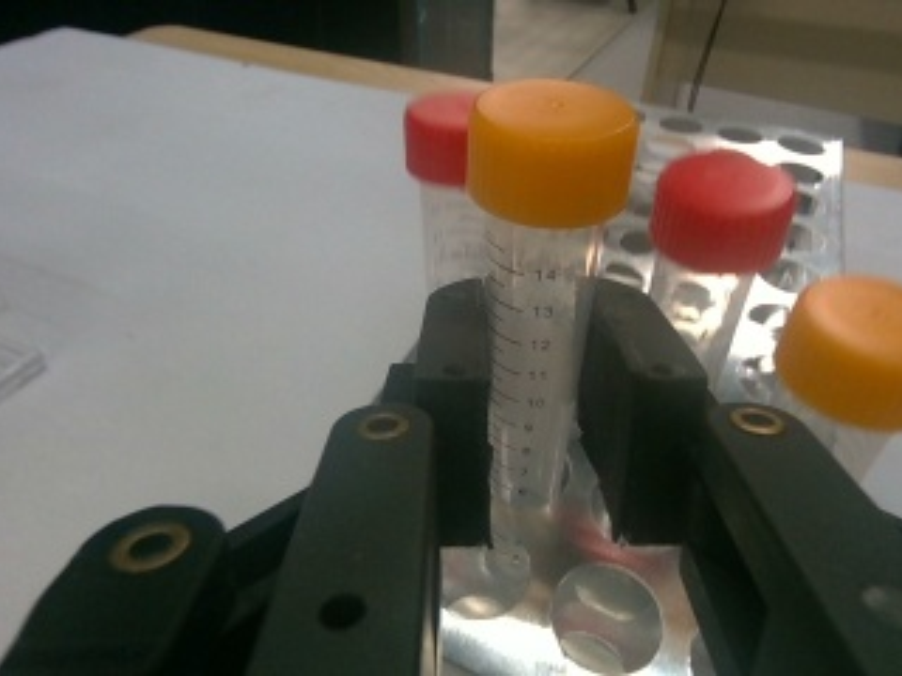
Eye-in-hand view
Operator: If a fog effect that thickens with distance were added to this image, which of the orange cap @ (553, 130) or the red cap @ (725, 195) would look more washed out?
Robot: The red cap
Operator: From the camera's view, is it untrue that the orange cap @ (553, 130) is not to the left of the red cap @ (725, 195)?
Robot: Yes
Operator: To crop this photo so the orange cap @ (553, 130) is cut out but the red cap @ (725, 195) stays in, which side should be trimmed: right or left?
Robot: Left
